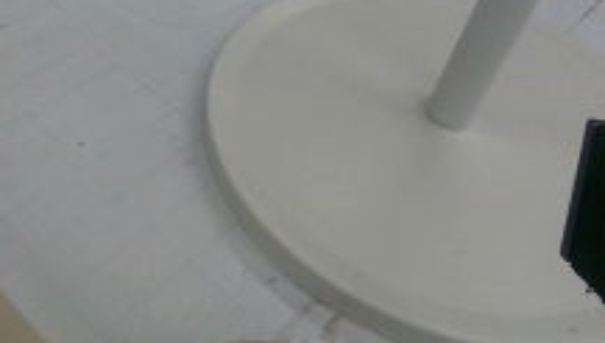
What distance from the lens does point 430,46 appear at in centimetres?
30.0

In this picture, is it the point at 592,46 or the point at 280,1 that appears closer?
the point at 280,1

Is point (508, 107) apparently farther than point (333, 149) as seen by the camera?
Yes

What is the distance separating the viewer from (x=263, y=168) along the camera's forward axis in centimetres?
23.0

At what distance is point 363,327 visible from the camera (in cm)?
20.8

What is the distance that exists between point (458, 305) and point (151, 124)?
0.443ft

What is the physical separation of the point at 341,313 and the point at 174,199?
73 millimetres

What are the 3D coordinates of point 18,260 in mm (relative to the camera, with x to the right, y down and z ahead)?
(-97, 31, 198)

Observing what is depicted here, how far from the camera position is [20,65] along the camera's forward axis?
0.845 feet

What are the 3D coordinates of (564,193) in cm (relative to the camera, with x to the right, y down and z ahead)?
(9.8, 0.8, 24.9)

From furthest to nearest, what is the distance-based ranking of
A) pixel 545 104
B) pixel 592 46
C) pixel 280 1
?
1. pixel 592 46
2. pixel 280 1
3. pixel 545 104

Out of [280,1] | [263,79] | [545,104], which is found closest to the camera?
[263,79]

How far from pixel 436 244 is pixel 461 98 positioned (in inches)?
2.55

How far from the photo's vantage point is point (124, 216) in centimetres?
21.8

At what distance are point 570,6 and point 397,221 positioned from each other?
0.731 ft

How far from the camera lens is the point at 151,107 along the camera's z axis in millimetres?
256

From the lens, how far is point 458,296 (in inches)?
8.24

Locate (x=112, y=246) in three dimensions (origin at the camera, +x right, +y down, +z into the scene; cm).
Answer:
(-6.7, 2.7, 20.8)

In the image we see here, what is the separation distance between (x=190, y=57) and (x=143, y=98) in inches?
1.46

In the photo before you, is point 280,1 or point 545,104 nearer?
point 545,104

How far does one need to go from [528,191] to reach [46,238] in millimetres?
180

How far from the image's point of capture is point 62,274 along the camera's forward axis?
0.20m

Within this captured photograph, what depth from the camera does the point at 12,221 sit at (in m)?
0.21
